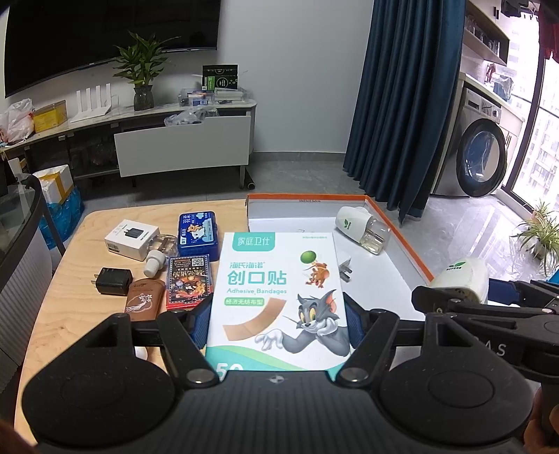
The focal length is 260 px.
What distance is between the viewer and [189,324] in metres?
0.101

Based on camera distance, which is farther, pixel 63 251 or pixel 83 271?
pixel 63 251

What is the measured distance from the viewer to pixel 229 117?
38.89 inches

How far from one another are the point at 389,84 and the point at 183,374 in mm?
1472

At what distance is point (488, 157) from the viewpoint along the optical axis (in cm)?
126.6

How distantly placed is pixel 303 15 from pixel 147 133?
109.2 cm

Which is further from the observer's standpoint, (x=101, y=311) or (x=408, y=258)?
(x=408, y=258)

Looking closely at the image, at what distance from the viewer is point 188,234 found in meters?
0.358

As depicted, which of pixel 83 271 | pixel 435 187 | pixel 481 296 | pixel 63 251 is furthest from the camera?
pixel 435 187

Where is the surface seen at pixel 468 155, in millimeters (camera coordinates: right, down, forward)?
(1194, -520, 1260)

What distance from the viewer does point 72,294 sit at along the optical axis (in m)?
0.275

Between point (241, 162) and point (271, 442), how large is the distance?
46.21 inches

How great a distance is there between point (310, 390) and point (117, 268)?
33.5cm

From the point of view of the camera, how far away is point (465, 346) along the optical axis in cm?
6.5

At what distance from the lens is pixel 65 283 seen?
0.286m

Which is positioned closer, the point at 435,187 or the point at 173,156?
the point at 173,156

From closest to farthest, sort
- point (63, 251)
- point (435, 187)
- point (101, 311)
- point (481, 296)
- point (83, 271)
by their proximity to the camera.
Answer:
point (481, 296) < point (101, 311) < point (83, 271) < point (63, 251) < point (435, 187)

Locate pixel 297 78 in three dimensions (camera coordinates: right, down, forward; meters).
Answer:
(0.114, -0.953, 1.347)

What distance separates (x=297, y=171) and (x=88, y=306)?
4.827 ft

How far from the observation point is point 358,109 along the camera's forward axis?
140.5 centimetres

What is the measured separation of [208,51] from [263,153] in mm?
762

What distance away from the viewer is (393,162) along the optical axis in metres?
1.235

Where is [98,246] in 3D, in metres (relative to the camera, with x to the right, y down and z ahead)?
(-0.300, 0.014, 0.358)
